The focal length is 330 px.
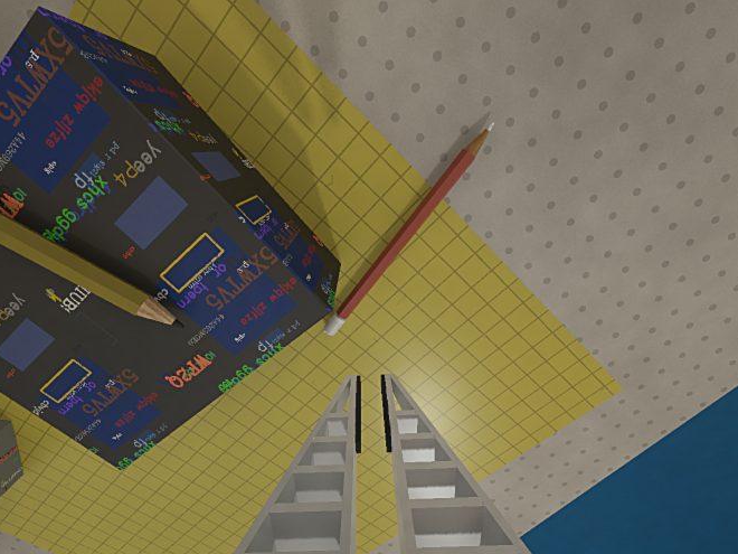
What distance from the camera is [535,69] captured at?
0.531 feet

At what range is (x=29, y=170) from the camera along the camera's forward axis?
0.378ft

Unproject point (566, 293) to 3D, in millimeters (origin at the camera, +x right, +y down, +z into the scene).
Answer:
(119, 11, 204)

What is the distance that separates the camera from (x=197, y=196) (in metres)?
0.119

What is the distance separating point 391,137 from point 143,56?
0.114 meters

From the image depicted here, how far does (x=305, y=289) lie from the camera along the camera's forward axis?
0.133 m

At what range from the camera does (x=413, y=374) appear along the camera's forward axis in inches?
8.83

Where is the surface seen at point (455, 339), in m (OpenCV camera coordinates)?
(0.055, 0.041, 0.215)

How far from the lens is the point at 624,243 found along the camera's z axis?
194 millimetres

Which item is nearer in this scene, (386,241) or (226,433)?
(386,241)

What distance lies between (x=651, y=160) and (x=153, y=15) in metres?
0.251

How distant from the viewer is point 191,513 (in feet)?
0.895

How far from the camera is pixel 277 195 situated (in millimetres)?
176

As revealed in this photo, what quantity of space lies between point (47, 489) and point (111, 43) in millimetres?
335

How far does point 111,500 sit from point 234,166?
0.990 ft

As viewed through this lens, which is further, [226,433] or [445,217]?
[226,433]
